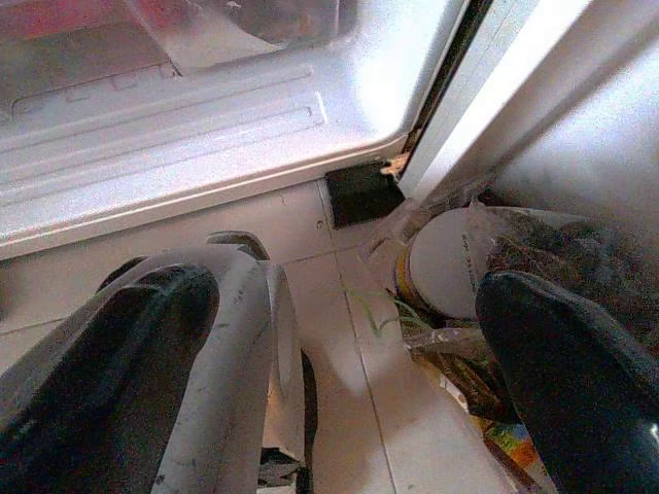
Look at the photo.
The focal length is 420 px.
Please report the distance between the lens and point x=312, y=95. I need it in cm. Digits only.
42.4
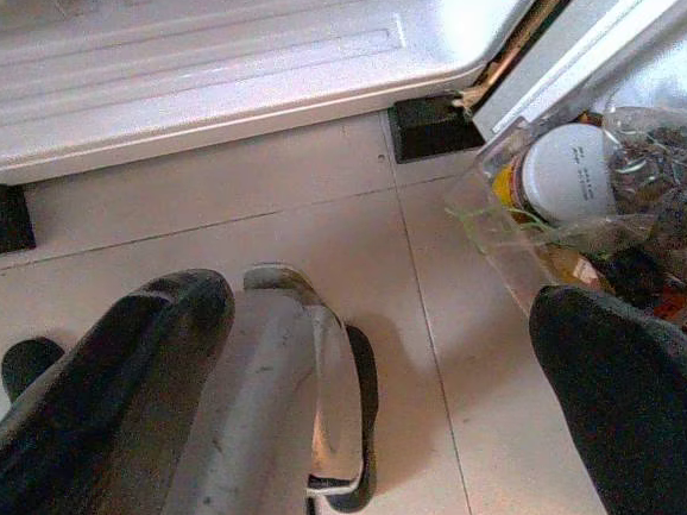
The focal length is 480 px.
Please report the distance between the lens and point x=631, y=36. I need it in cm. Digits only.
26.4
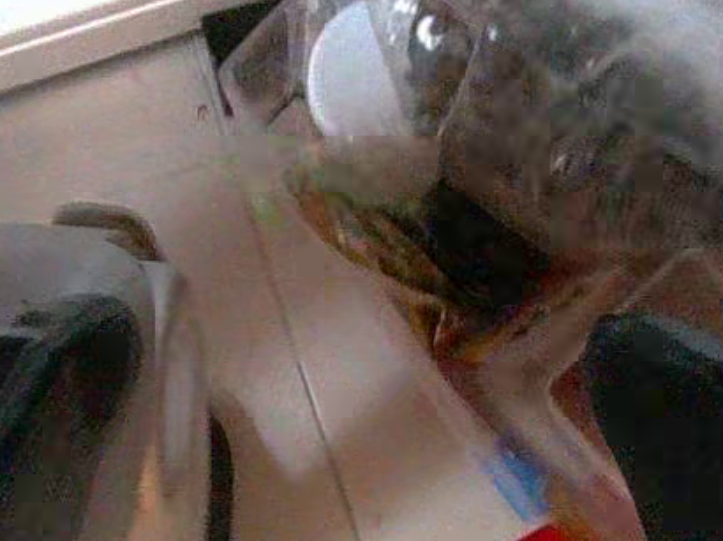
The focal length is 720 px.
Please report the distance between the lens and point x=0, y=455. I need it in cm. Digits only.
6.3
